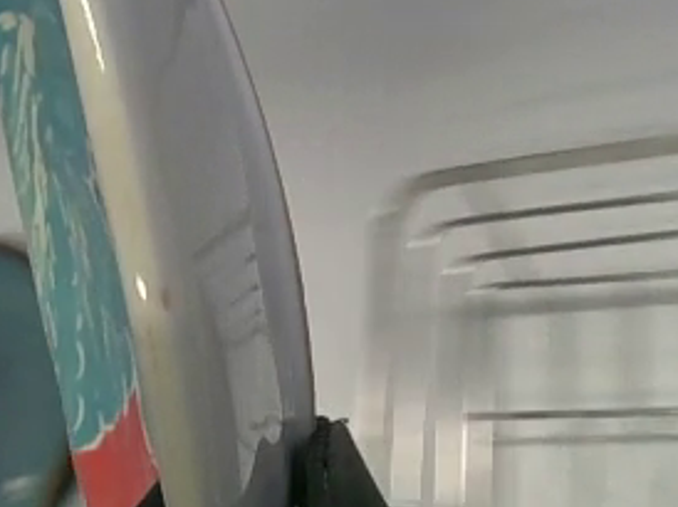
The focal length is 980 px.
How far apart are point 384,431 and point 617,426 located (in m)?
0.113

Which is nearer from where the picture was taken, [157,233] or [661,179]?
[157,233]

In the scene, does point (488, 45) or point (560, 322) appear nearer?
point (560, 322)

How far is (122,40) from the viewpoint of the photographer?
3.77 inches

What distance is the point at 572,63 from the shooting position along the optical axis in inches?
20.92

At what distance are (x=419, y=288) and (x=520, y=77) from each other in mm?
130

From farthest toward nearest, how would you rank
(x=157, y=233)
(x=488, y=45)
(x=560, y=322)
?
(x=488, y=45)
(x=560, y=322)
(x=157, y=233)

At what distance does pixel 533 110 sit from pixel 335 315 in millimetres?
152

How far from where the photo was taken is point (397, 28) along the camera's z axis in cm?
59.3

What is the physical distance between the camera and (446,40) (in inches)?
22.56

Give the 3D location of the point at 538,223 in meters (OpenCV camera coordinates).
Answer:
(0.100, -0.014, 0.500)

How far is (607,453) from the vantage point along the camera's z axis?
438 millimetres

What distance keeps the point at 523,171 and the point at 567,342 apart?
0.323 feet

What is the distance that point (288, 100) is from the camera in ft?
1.986

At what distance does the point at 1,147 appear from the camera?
703mm

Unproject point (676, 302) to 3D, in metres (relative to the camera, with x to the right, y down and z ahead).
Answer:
(0.155, 0.023, 0.453)

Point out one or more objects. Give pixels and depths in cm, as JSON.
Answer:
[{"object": "plate", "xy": [144, 288], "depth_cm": 9.5}]

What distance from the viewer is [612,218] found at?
48.5 cm
